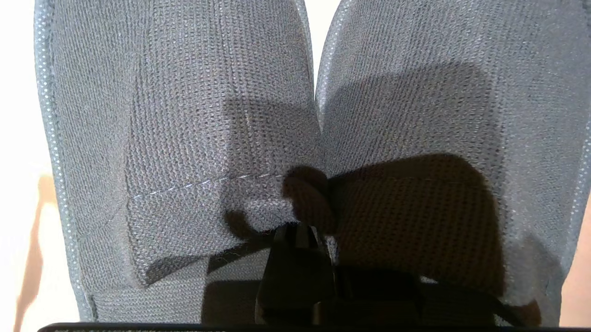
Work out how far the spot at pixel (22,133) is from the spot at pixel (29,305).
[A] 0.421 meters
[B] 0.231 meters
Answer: [B]
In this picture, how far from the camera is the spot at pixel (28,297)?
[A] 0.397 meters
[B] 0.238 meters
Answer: [A]
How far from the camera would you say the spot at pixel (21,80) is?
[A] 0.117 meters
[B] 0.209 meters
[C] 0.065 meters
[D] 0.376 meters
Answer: [D]
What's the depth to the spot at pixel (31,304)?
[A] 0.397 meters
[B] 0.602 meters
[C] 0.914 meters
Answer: [A]
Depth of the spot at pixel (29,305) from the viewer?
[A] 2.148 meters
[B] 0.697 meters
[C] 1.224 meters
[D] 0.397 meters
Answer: [D]
